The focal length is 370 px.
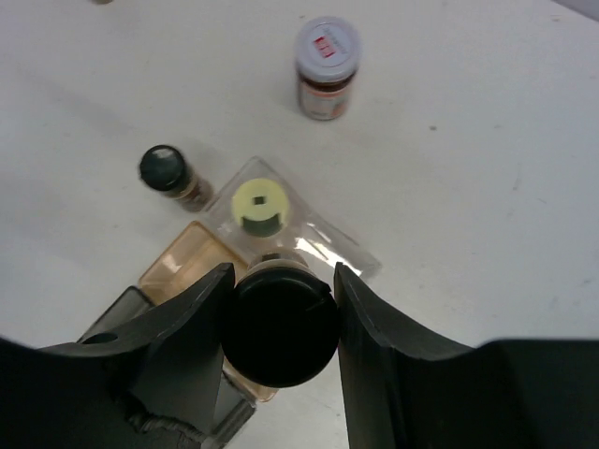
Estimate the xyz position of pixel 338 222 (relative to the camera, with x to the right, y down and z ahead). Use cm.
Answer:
(4.2, -0.9, 40.4)

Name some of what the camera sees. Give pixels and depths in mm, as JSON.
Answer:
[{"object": "black-capped jar", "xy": [279, 325], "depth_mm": 119}]

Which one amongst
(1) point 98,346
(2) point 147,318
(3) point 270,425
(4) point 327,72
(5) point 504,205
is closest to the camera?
(1) point 98,346

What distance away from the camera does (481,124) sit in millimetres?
416

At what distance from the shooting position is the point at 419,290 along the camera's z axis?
15.44 inches

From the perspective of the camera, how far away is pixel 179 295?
10.5 centimetres

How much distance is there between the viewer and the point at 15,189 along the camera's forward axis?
418 mm

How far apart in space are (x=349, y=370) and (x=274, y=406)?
313mm

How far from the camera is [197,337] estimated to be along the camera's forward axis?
9.5cm

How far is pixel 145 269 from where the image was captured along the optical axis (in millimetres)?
402

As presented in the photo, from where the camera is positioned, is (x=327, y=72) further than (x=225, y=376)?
No

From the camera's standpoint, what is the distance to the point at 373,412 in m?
0.073

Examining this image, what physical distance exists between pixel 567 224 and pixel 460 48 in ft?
0.776

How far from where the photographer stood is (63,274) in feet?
1.323

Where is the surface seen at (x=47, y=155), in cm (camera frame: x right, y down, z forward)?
(-29.5, -8.7, 42.3)

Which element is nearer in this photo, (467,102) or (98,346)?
(98,346)

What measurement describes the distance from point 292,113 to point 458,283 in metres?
0.264

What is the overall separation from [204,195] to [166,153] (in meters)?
0.080
